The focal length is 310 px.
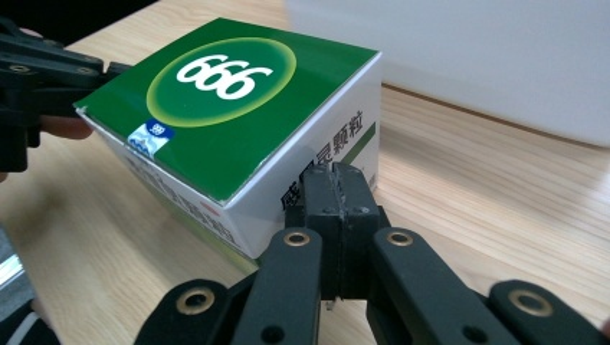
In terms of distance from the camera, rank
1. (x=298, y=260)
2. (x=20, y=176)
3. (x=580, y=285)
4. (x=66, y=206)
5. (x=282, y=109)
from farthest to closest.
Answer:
1. (x=20, y=176)
2. (x=66, y=206)
3. (x=580, y=285)
4. (x=282, y=109)
5. (x=298, y=260)

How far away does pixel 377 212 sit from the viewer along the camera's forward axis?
0.241ft

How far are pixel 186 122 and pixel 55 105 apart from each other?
69 mm

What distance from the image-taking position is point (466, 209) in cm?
14.5

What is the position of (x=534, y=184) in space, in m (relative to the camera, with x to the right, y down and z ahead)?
(0.109, 0.006, 0.147)

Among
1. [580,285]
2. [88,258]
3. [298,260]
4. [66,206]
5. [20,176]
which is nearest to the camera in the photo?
[298,260]

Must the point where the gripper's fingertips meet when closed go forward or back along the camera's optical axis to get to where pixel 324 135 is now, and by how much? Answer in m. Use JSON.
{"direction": "back", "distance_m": 0.027}

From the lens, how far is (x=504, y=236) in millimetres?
133

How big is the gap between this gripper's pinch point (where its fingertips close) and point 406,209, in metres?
0.056

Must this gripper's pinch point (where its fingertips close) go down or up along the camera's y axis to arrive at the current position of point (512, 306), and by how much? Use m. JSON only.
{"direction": "down", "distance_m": 0.017}

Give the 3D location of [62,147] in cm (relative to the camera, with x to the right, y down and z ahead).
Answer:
(-17.7, -1.8, 22.7)

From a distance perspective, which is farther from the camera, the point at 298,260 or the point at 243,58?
the point at 243,58

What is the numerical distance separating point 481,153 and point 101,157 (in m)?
0.237

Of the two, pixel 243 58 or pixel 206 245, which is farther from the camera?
pixel 206 245

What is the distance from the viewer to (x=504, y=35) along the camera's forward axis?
143 mm

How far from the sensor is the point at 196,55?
0.347ft

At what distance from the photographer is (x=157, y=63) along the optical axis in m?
0.105

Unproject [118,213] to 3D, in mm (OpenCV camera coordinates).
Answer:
(-105, 23, 176)

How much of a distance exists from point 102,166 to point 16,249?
2.49 inches

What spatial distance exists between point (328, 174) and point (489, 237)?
0.300 feet

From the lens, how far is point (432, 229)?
0.141m

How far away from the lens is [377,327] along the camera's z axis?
7.0 centimetres

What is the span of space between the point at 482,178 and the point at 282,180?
120 mm

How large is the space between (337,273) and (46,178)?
220 mm

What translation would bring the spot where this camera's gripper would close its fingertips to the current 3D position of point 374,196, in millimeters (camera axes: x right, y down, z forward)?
(26, 6, 45)

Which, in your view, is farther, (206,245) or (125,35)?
(125,35)

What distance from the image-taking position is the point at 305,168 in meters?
0.086
